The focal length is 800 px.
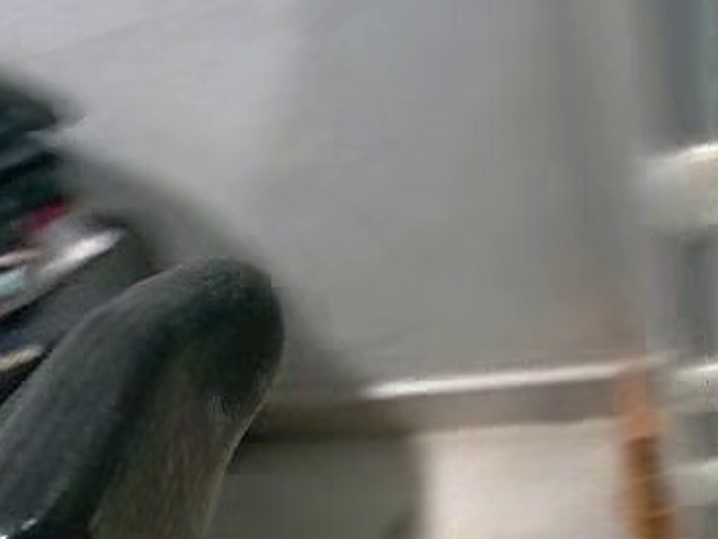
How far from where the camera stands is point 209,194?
95.7 cm

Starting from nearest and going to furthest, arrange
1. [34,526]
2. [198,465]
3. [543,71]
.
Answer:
1. [34,526]
2. [198,465]
3. [543,71]

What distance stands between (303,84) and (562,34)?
11.05 inches

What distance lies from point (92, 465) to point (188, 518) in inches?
0.75

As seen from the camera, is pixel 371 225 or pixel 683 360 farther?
pixel 371 225

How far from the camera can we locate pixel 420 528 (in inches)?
39.48

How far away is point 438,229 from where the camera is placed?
3.024 feet

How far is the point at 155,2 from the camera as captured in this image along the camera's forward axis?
2.801 feet

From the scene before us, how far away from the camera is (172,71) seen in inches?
34.83

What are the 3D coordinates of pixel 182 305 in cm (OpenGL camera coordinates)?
(-1.8, -0.4, -8.3)

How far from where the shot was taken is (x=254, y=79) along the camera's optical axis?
87.0cm

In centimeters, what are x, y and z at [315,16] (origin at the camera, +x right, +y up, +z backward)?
(-4.4, 26.2, -82.8)

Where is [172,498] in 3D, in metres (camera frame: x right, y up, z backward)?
(-0.017, -0.021, -0.075)

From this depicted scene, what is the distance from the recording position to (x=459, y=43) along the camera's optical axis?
814mm

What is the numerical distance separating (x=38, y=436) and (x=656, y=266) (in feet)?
1.12

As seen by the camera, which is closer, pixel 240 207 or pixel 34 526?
pixel 34 526

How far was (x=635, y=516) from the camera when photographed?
0.84m

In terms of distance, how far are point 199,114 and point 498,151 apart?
33.3 cm

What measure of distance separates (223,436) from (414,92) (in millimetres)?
787

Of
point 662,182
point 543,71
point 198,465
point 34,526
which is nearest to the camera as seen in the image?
point 34,526

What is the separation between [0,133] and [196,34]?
22.0 centimetres

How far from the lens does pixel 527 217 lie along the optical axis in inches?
35.06

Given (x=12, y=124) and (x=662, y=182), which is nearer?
(x=662, y=182)
